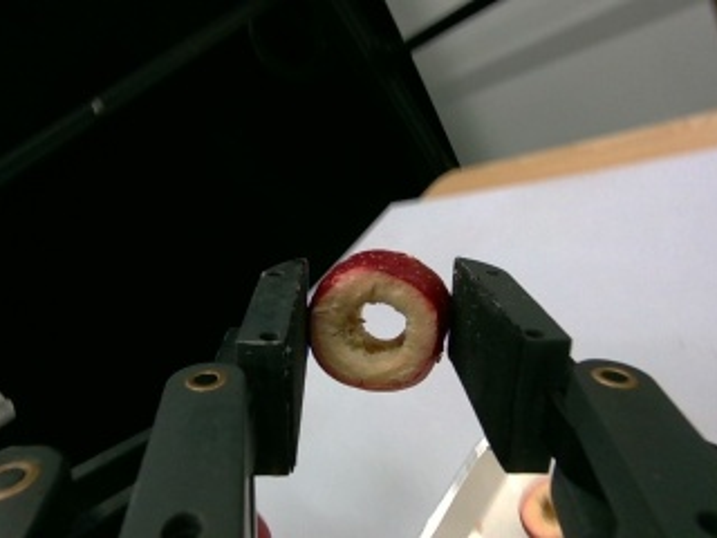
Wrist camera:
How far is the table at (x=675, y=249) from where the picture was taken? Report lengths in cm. I'd say 28 centimeters.
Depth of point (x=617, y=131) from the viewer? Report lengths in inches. 57 inches.
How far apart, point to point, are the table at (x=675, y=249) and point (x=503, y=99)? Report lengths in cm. About 148 centimeters apart.
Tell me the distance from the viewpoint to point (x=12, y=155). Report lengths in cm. 105 centimeters.
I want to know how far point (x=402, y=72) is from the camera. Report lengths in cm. 141 centimeters or so.
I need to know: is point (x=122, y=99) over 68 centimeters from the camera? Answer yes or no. yes
